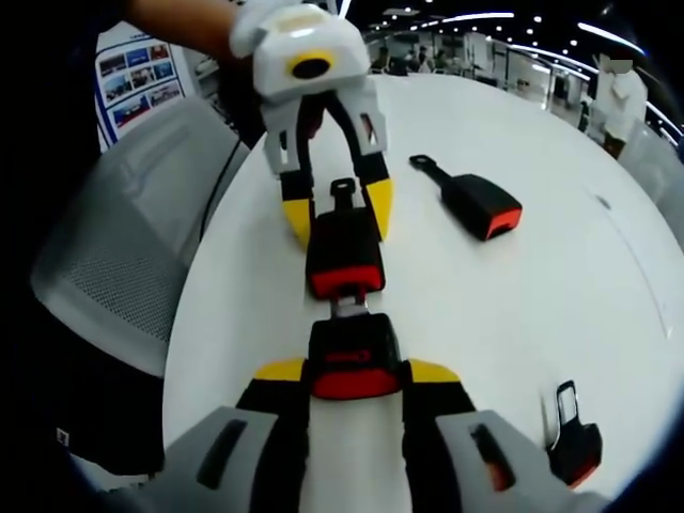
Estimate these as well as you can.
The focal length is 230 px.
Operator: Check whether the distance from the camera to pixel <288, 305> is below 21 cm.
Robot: yep
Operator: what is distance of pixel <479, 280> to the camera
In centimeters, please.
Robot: 15.0 cm
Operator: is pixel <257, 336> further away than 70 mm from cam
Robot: yep
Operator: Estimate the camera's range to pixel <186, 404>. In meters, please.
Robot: 0.115 m
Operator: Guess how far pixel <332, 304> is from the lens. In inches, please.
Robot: 5.6 in
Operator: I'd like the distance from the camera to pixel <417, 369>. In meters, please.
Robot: 0.093 m
